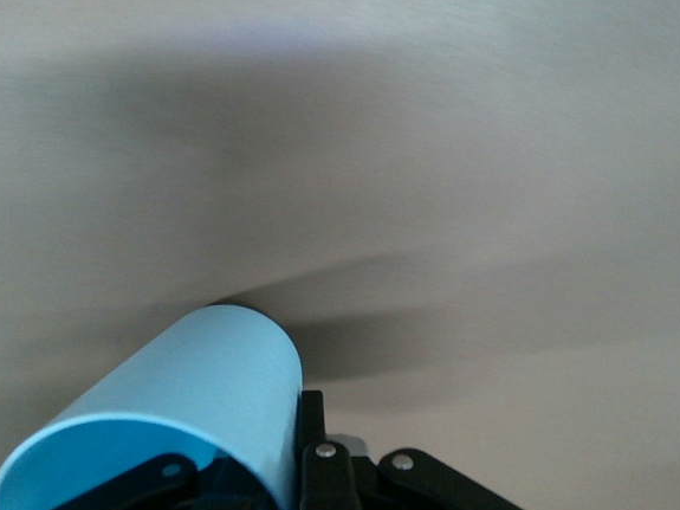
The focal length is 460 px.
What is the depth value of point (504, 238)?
17.0 cm.
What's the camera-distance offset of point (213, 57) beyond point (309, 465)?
Point (213, 57) is 3.0 cm farther back.
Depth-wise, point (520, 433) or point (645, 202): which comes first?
Looks like point (645, 202).
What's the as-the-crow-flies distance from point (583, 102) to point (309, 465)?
Around 13.9 cm.
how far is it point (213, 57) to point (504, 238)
~11.9 cm
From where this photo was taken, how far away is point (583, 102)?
I'd say 15.0 cm.
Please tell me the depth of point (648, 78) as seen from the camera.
Around 14.8 cm.
